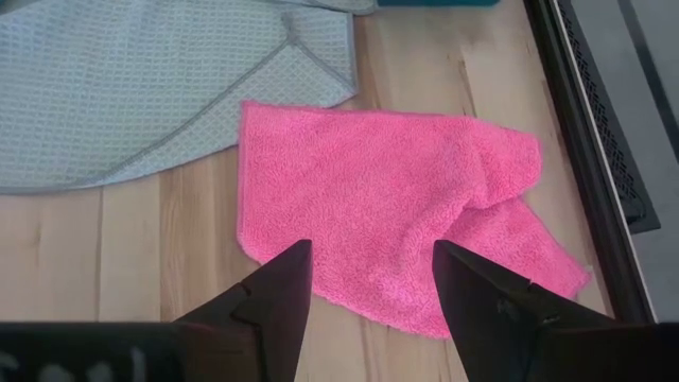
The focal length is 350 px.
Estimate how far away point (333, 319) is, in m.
0.286
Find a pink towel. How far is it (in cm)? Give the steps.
Location: (393, 212)
Edge pixels: (239, 213), (548, 234)
Size in the image = √((548 − 239)² + (234 − 213)²) = 310 px
Real size ≈ 28.8 cm
Distance = focal length × real size ÷ size in the image = 350 × 28.8 ÷ 310 = 32.5 cm
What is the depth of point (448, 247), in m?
0.097
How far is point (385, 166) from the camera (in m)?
0.323
